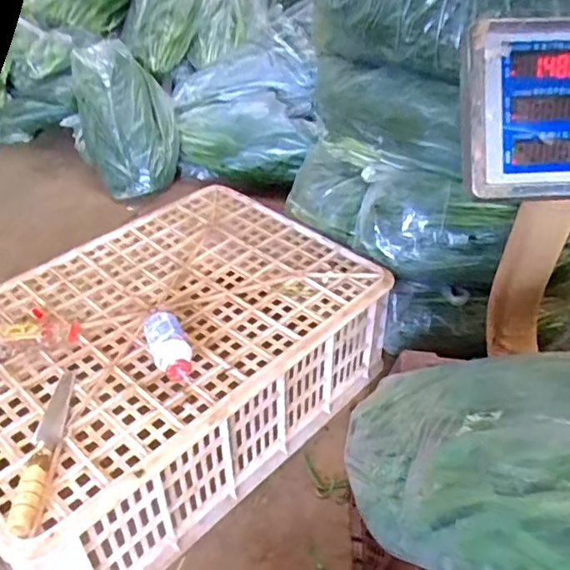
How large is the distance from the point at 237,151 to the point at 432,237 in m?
0.679

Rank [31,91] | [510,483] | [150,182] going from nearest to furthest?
[510,483] → [150,182] → [31,91]

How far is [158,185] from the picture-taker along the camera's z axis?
1.314m

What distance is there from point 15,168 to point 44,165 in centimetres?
7.0

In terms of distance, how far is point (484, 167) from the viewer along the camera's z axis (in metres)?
0.492

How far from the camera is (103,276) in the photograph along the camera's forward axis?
832mm

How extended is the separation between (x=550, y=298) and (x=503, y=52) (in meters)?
0.451

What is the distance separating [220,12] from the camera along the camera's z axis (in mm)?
1559

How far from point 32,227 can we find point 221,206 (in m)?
0.582

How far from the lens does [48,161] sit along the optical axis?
146.9 cm

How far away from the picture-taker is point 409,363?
29.50 inches

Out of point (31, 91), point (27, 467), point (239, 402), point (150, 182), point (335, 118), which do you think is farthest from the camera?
point (31, 91)

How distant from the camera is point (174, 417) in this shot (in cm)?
64.0

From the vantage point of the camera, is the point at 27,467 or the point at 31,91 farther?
the point at 31,91

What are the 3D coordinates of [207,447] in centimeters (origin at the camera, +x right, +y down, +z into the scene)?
(-8.9, 18.5, 66.5)

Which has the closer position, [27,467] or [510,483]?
[510,483]

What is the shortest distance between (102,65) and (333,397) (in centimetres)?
97.2

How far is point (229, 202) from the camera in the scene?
98.7 cm

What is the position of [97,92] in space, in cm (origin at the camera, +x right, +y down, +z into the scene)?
(-43.3, -44.6, 134.5)

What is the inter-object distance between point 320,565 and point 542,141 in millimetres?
523

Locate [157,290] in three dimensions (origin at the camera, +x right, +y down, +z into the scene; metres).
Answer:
(-0.178, 0.008, 0.814)

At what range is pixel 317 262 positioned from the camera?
85.7 centimetres

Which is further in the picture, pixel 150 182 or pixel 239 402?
pixel 150 182
